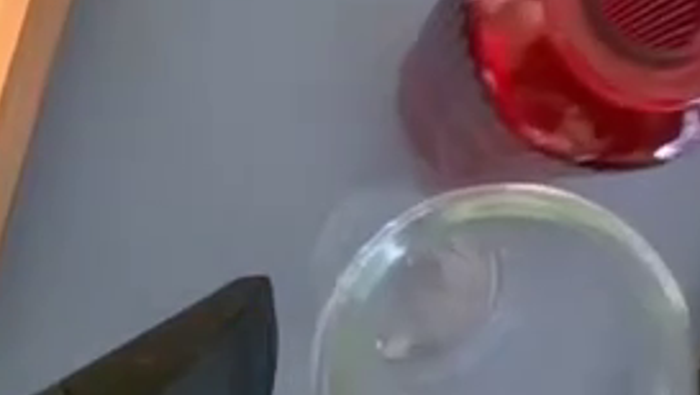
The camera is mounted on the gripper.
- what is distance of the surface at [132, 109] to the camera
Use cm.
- 23.9cm.
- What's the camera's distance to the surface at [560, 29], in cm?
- 11.2cm.
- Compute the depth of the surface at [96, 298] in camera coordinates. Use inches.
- 9.4in.
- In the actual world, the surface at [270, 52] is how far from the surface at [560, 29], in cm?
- 13.8cm.
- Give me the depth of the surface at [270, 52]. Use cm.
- 24.0cm.
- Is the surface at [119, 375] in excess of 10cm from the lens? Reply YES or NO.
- NO.
